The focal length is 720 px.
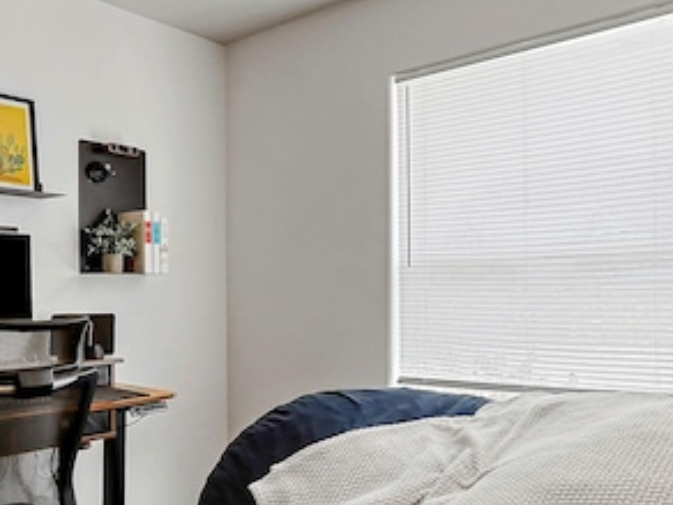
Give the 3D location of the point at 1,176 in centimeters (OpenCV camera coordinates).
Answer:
(-136, -30, 281)

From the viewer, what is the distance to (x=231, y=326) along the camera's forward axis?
381 centimetres

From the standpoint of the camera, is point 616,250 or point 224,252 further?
point 224,252

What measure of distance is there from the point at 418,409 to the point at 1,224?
1854mm

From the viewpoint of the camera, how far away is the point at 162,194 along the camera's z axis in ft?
11.6

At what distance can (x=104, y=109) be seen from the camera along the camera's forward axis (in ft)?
10.8

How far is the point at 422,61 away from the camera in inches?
125

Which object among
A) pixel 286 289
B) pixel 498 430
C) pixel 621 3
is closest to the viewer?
pixel 498 430

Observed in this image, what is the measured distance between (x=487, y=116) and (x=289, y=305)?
50.8 inches

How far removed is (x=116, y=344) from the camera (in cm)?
327

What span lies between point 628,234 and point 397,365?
1.11m

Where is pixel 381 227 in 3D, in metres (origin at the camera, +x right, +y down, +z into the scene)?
(0.19, -0.11, 3.28)

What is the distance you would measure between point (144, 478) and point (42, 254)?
119cm

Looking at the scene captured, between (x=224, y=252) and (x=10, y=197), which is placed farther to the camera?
(x=224, y=252)

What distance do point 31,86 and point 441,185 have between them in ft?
5.93

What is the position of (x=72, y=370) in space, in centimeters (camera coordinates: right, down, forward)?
(-84, 37, 218)

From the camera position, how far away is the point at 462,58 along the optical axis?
10.1 ft

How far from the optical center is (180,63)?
3700mm

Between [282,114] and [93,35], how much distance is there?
0.97m

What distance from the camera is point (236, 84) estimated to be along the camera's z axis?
3.89 metres

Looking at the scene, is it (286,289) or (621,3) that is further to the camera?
(286,289)

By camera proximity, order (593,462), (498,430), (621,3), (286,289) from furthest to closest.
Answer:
1. (286,289)
2. (621,3)
3. (498,430)
4. (593,462)

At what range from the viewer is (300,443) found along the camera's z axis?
203 cm
